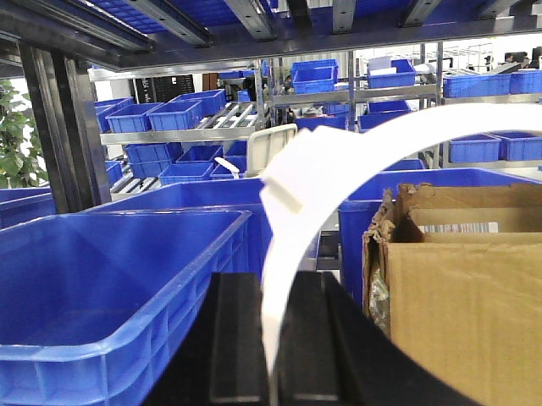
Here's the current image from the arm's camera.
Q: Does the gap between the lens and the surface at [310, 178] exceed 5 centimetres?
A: yep
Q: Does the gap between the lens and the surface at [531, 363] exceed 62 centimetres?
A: nope
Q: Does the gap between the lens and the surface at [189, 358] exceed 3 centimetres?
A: yep
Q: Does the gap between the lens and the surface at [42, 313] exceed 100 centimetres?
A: nope
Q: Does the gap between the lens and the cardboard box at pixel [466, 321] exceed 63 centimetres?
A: nope
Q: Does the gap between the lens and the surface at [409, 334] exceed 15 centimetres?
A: yep
